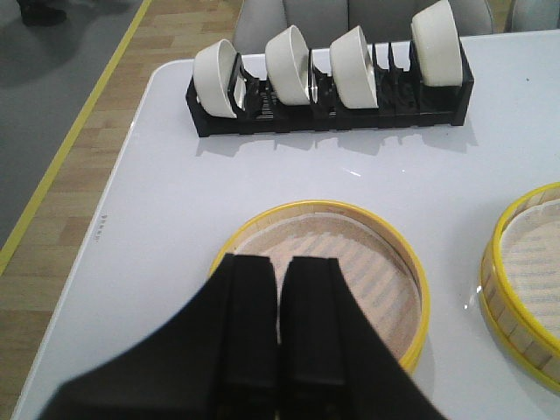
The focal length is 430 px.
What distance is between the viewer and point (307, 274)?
106 mm

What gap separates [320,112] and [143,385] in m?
0.61

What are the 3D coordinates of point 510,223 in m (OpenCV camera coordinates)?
(0.244, 0.035, 0.460)

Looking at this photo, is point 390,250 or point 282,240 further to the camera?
point 282,240

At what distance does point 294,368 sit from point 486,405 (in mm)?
407

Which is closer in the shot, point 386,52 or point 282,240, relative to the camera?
point 282,240

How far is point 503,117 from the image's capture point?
0.63 metres

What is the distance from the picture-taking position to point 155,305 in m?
0.50

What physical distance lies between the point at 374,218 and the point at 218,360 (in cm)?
41.1

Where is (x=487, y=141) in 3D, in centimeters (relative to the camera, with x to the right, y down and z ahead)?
(29.0, -6.9, 60.6)

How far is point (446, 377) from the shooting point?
416mm

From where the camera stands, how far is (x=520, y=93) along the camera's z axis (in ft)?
2.17

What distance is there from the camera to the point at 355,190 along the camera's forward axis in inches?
22.82

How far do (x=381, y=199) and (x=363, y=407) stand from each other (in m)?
0.51

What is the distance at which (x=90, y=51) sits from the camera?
8.154ft

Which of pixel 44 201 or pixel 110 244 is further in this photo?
pixel 44 201

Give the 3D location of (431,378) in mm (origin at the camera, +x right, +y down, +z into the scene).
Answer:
(146, 181, 417)

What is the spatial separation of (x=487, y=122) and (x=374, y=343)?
0.63 m

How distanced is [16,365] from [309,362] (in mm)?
1615

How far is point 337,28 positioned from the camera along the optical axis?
904 millimetres

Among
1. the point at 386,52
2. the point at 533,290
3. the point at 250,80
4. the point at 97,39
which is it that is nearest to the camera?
the point at 533,290

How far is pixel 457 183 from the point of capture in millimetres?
565

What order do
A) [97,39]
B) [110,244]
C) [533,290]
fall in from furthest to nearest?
[97,39] → [110,244] → [533,290]
